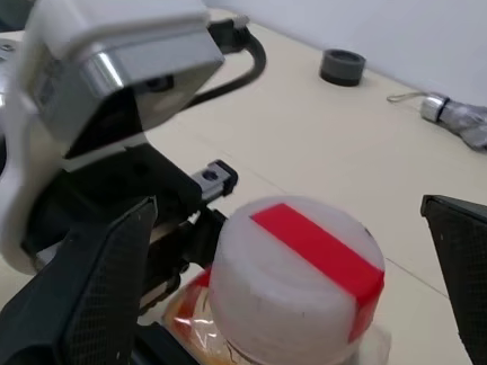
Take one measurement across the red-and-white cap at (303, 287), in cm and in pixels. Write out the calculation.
Actual size ≈ 3.7 cm
Endpoints: (215, 259), (374, 311)
Size in the image = √((374 − 215)² + (311 − 259)²) = 167 px
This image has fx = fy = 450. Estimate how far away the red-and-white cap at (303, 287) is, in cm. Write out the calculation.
Depth = focal length × actual size / size in the image = 450 × 3.7 / 167 = 10.0 cm
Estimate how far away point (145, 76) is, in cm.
10.7
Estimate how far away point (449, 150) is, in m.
0.543
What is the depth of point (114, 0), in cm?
10.7
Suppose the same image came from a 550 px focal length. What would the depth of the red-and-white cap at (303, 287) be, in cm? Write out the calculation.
Depth = focal length × actual size / size in the image = 550 × 3.7 / 167 = 12.2 cm
